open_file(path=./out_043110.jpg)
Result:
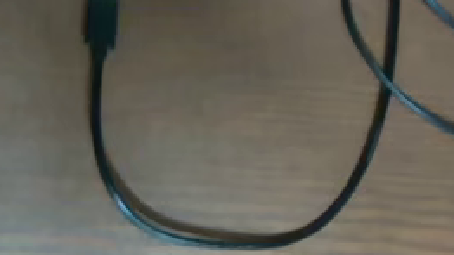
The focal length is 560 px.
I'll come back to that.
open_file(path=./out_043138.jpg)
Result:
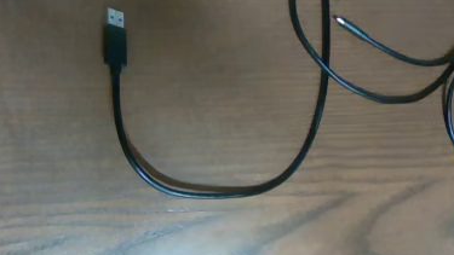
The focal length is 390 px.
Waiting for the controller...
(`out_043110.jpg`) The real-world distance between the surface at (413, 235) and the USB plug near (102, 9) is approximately 21 cm.
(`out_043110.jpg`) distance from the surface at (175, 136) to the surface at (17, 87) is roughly 8 cm
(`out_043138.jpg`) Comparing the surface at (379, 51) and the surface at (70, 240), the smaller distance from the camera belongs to the surface at (70, 240).
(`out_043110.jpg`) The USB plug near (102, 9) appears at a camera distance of 29 cm.
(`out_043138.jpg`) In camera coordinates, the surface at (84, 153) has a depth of 27 cm.
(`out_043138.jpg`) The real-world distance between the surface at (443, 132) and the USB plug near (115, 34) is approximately 29 cm.
